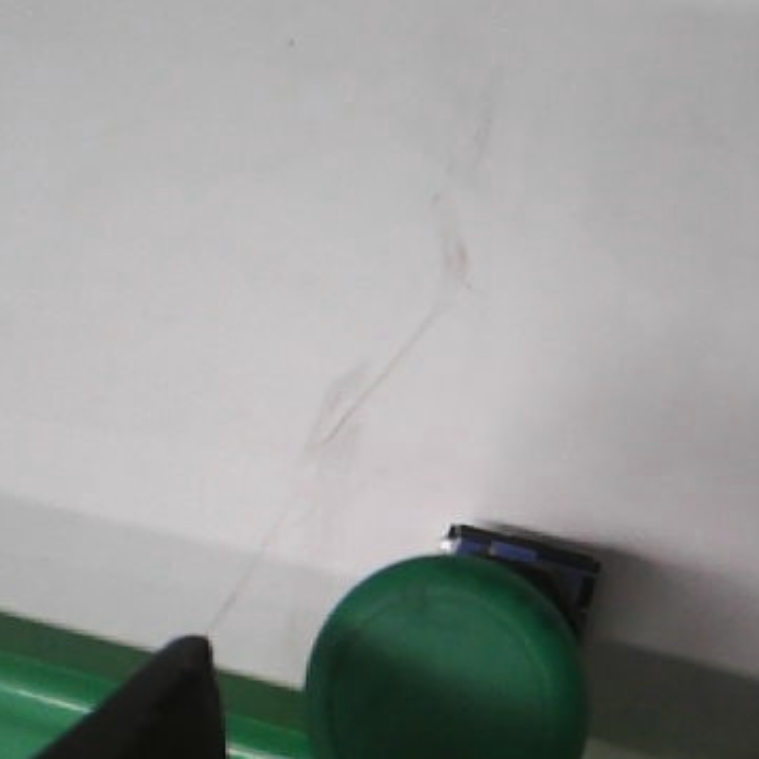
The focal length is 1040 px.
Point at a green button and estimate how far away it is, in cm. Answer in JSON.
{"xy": [445, 687], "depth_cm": 13.8}
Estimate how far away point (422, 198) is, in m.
0.223
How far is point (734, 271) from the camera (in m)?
0.212
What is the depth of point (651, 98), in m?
0.217
